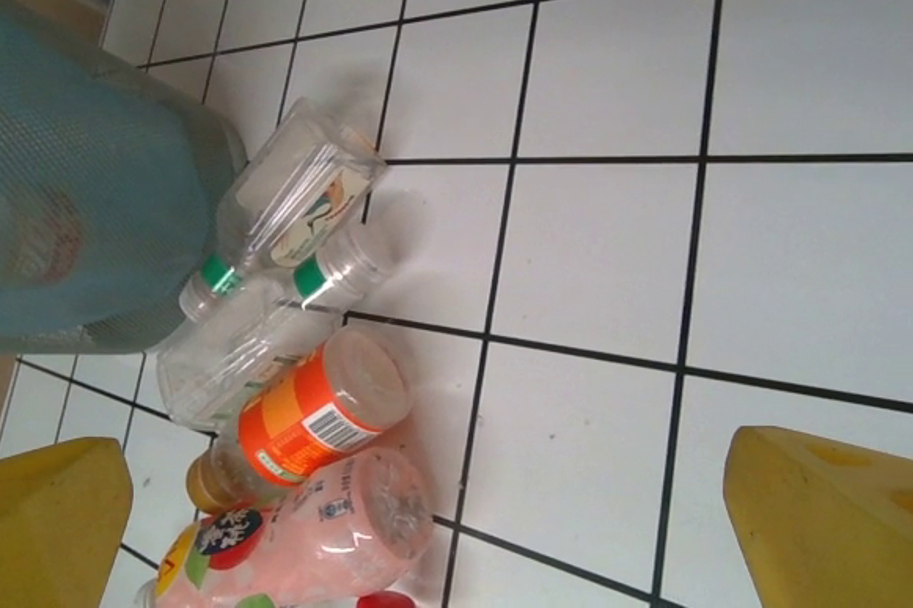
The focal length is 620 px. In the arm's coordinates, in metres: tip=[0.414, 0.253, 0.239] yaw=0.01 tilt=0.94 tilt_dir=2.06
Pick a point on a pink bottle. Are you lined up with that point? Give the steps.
Pink bottle: at (352, 530)
Spot straight below the gripper: (696, 453)
Gap right in the image ≈ -0.141 m
Gap up in the image ≈ -0.032 m
Image right, in the arm's axes = (cos(yaw), sin(yaw)) = (cos(0.01), sin(0.01)) = (1.000, 0.010)
Image up, in the arm's axes = (-sin(yaw), cos(yaw)) = (-0.010, 1.000)
Move = gap right × image right + gap up × image up = -0.141 × (1.000, 0.010) + (-0.032) × (-0.010, 1.000) = (-0.141, -0.033) m
New position = tip + move = (0.414, 0.253) + (-0.141, -0.033) = (0.273, 0.220) m
Length of the move = √((-0.141)² + (-0.033)²) = 0.145 m
Lined up (within 0.02 m)? 0.145 ≥ 0.02, so no
